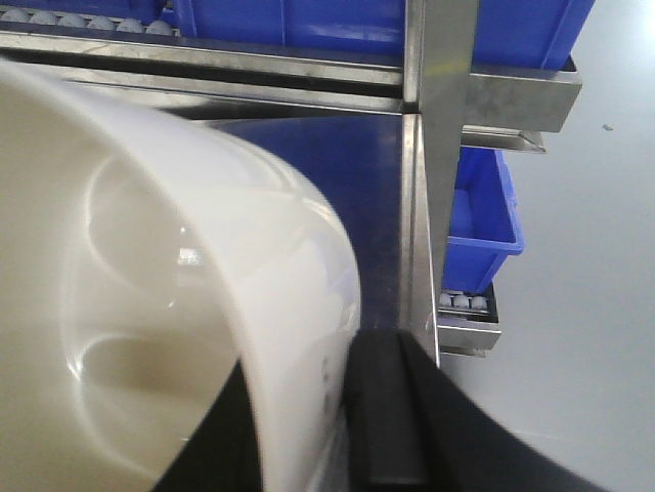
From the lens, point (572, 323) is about 124 cm away.
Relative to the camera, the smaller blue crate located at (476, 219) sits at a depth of 118 cm.
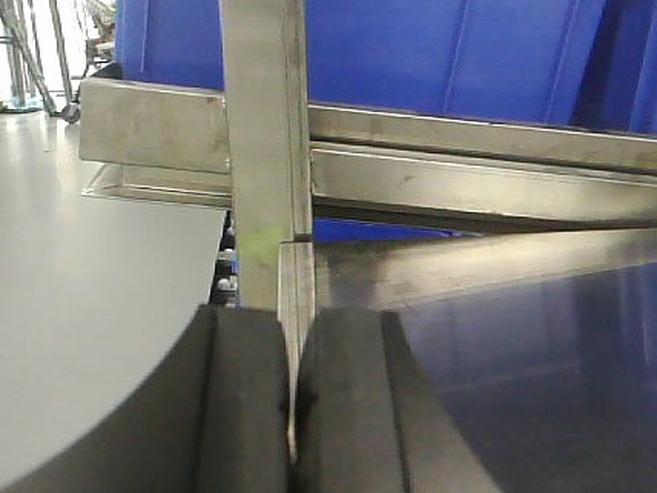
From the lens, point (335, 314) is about 11 cm away.
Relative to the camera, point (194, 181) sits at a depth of 65 cm.
